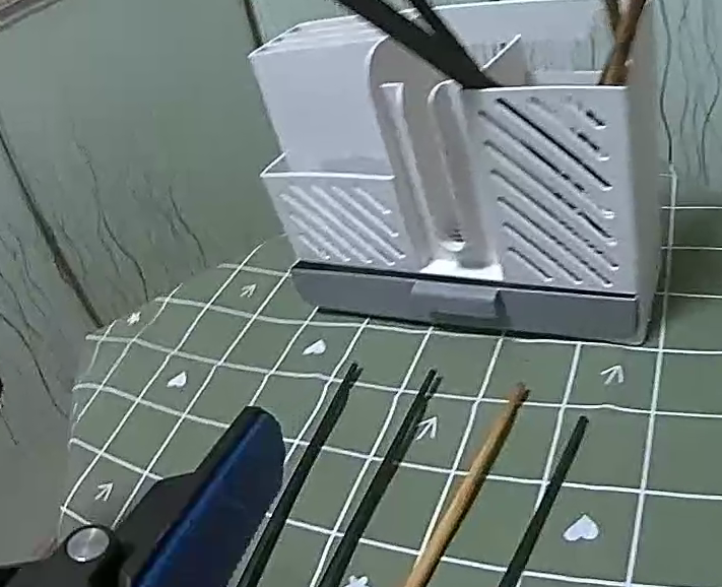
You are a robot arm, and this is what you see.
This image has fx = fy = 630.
shallower of the spot at [350, 444] and the spot at [530, 521]: the spot at [530, 521]
nearer to lens (the spot at [245, 137] / the spot at [453, 258]): the spot at [453, 258]
sensor-to-spot at [44, 405] distance: 821 mm
